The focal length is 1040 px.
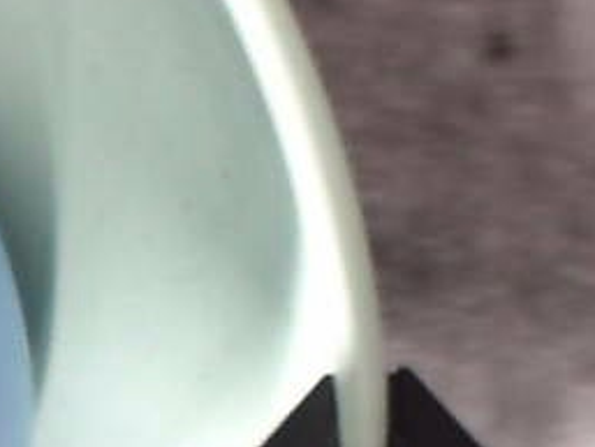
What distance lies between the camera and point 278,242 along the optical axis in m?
0.13

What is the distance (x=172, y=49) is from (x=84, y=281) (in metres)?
0.04

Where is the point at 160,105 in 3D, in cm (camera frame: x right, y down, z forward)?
(-1.7, -1.5, 13.2)

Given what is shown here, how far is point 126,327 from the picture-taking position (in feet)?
0.47

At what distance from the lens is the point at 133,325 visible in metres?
0.14

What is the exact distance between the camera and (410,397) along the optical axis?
113 mm

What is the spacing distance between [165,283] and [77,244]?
0.01 meters

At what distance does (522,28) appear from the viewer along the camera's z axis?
11.8 cm

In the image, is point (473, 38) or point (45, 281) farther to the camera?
point (45, 281)

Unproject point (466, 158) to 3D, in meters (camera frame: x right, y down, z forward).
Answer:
(0.020, -0.008, 0.125)

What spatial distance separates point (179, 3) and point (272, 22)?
0.040ft

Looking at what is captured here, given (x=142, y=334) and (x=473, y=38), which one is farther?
(x=142, y=334)

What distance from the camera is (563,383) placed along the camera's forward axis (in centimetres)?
12.6

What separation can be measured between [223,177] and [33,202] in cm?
3.3

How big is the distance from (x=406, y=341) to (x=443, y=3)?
0.04 metres

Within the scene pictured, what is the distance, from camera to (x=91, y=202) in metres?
0.14

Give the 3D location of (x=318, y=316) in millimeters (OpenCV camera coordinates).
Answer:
(2, 11, 123)

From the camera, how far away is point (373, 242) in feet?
0.44

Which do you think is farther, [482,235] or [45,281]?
[45,281]

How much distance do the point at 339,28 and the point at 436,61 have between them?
14mm

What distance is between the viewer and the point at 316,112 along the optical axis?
0.12 meters
